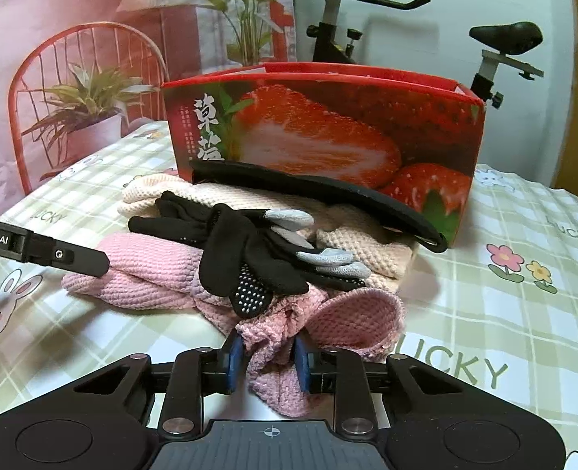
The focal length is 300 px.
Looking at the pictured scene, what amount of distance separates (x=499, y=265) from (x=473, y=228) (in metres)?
0.067

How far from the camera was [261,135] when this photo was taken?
0.307 m

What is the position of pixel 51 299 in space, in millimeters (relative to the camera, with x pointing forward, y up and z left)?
(224, -57, 232)

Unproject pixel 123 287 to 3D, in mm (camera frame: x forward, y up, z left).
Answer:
(203, -38, 125)

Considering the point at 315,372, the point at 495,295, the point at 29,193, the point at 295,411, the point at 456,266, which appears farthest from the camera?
the point at 29,193

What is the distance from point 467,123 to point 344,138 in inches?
4.47

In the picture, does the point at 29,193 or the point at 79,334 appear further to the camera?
the point at 29,193

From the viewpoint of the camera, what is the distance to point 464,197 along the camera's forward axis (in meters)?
0.244

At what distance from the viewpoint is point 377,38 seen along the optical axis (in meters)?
1.235

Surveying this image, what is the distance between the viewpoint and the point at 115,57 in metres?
0.620

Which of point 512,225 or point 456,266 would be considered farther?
point 512,225

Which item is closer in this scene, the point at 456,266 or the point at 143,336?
the point at 143,336

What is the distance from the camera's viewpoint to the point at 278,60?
1083mm

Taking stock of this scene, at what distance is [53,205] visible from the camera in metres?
0.404

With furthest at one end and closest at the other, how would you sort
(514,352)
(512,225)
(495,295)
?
(512,225)
(495,295)
(514,352)

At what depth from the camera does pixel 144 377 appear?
7.2 centimetres

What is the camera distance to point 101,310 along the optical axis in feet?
0.698

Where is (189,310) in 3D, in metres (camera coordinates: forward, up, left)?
(0.214, -0.056, 0.075)

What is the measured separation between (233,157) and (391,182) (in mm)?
177

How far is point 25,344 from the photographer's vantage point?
17.8cm

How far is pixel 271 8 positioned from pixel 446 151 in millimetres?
1090

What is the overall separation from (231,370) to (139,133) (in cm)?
77.3

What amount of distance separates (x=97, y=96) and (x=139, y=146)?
0.836 feet
